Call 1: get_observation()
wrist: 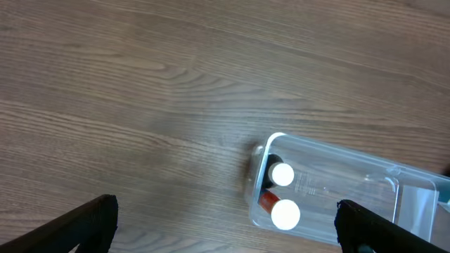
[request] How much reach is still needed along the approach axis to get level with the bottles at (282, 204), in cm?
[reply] around 13.0 centimeters
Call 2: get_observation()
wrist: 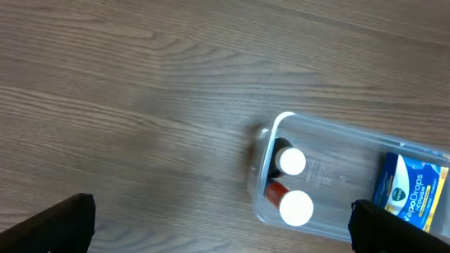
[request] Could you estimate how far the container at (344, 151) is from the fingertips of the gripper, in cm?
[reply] around 38.1 centimeters
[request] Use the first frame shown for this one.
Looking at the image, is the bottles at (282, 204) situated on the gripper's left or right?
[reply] right
